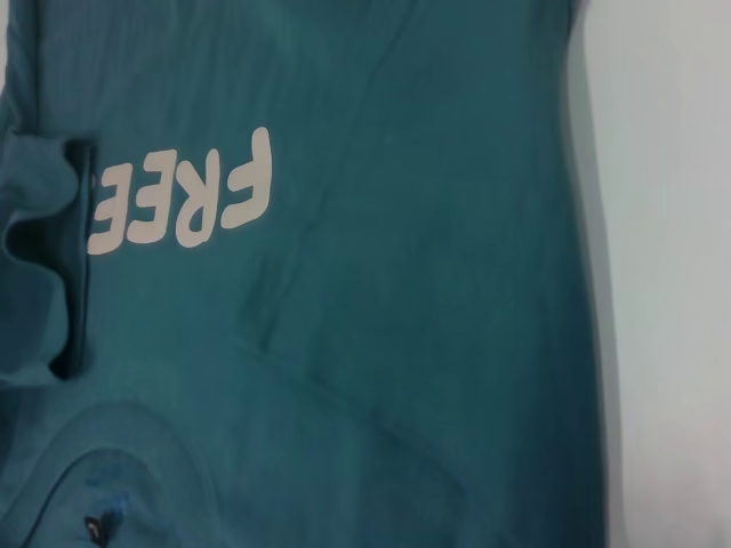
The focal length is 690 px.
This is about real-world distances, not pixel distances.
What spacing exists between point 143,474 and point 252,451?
7.5 cm

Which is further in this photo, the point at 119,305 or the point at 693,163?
the point at 119,305

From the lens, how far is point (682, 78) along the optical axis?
22.3 centimetres

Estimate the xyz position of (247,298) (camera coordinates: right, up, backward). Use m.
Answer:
(-0.058, -0.010, -0.324)

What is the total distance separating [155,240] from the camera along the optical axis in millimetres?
378

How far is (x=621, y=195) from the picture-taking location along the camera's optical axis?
0.744 feet

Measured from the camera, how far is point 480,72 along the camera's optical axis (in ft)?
0.877

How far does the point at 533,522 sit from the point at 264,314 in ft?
0.491

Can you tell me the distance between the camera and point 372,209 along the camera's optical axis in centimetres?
28.8

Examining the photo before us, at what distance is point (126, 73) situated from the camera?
0.439 meters

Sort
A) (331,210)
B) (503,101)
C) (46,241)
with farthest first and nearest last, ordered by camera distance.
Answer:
(46,241) → (331,210) → (503,101)

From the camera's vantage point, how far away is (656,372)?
0.210 meters

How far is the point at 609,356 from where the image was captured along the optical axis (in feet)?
0.718

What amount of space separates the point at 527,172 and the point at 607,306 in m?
0.056

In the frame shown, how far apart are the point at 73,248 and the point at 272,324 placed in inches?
7.26

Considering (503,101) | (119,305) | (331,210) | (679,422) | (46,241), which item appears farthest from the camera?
(46,241)

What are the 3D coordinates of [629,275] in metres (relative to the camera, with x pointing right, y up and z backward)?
(0.081, 0.000, -0.220)

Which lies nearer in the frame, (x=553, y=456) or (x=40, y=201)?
(x=553, y=456)

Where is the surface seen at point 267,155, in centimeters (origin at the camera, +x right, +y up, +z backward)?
(-5.1, 5.9, -33.7)

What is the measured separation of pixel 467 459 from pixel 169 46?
308 millimetres

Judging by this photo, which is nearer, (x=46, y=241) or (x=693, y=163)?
(x=693, y=163)

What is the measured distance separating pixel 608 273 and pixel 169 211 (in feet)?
0.793

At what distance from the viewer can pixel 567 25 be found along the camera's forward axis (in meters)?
0.249
